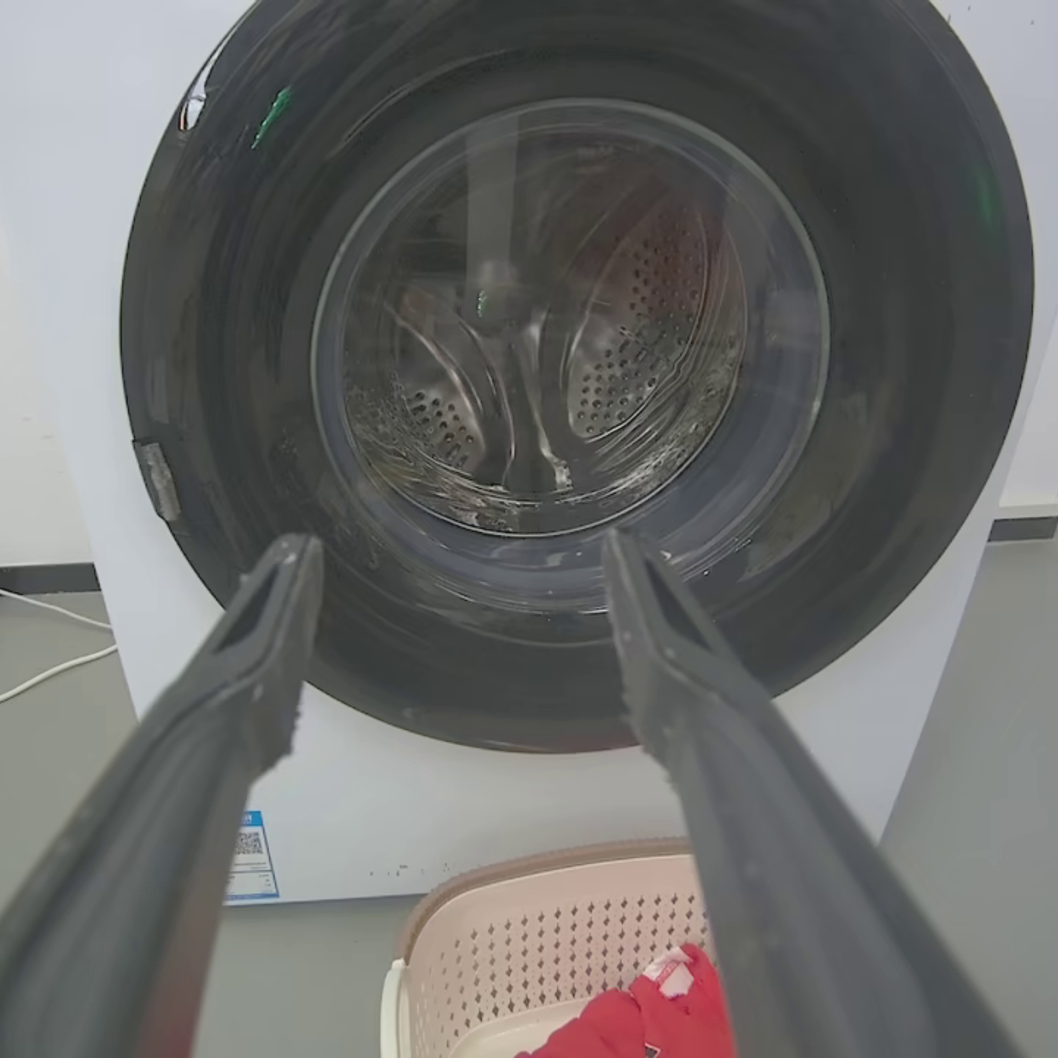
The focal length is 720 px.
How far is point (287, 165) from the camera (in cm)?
34.8
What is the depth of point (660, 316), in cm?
46.0
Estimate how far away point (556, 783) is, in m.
0.57
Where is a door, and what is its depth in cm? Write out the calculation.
Pixel: (218, 384)
Edges: (124, 376), (1020, 376)
Span in pixels = 1020 - 124 = 896 px
Real span: about 48.3 cm
Distance from the camera = focal length * real span / span in pixels = 720 * 48.3 / 896 = 38.8 cm
